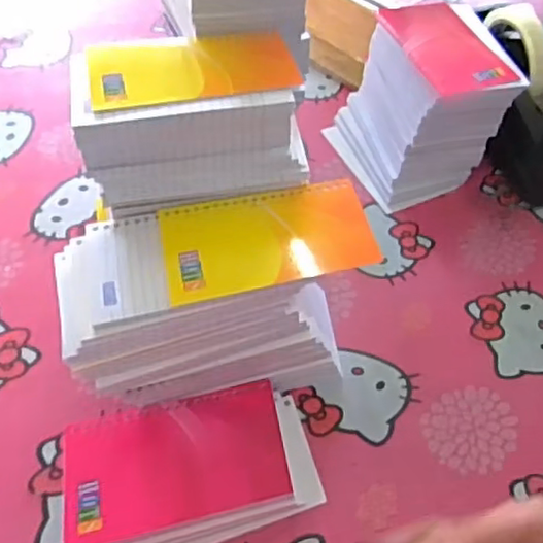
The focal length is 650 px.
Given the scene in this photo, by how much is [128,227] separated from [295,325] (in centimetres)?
12.4

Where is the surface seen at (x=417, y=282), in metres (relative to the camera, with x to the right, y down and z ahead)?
(0.122, 0.009, 0.532)

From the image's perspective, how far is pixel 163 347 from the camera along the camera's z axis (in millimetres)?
418

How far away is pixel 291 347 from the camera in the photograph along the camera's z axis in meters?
0.445

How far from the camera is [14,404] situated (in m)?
0.495

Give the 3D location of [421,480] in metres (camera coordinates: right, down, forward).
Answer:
(0.101, 0.139, 0.433)

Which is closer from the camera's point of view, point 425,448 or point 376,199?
point 425,448

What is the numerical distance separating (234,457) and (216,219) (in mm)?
153

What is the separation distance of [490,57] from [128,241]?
1.121 ft

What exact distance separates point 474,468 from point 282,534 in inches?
5.21

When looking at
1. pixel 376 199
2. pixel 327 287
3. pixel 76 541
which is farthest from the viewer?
pixel 376 199

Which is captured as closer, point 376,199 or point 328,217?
point 328,217

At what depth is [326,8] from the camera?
702mm

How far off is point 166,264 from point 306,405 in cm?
14.4

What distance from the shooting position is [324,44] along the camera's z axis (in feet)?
2.377

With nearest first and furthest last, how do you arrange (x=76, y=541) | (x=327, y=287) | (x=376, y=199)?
(x=76, y=541) < (x=327, y=287) < (x=376, y=199)

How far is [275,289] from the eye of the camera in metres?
0.411

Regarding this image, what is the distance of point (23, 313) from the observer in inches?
21.27

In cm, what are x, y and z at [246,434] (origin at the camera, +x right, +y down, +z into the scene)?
(-1.4, 10.5, 44.1)

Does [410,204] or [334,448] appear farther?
[410,204]

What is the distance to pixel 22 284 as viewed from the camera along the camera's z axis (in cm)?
55.9

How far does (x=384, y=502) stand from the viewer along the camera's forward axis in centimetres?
42.6

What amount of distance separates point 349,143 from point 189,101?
9.90 inches
